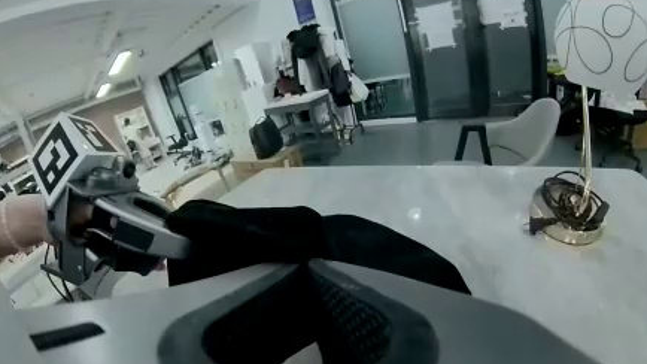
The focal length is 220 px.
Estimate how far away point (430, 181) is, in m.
0.498
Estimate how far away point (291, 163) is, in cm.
235.2
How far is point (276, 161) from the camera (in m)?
2.237
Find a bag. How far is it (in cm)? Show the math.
Position in the image: (264, 135)
Opposite edges: (256, 120), (273, 154)
Size in pixels = √((273 - 256)² + (154 - 120)²) = 38 px
Physical size ≈ 38.7 cm
Distance from the camera = focal length · physical size / size in pixels = 220 · 38.7 / 38 = 224.1 cm
